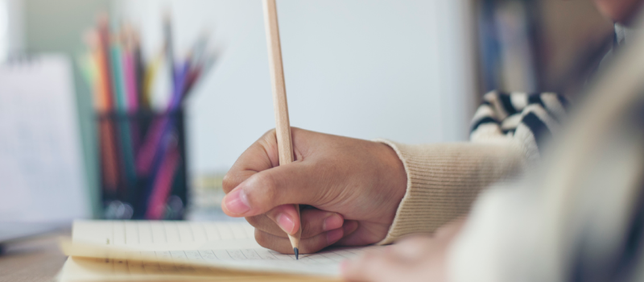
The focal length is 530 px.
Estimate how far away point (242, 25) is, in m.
0.69
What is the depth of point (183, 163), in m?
0.53
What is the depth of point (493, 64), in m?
0.59
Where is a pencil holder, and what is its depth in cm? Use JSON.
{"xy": [142, 164], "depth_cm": 52.4}
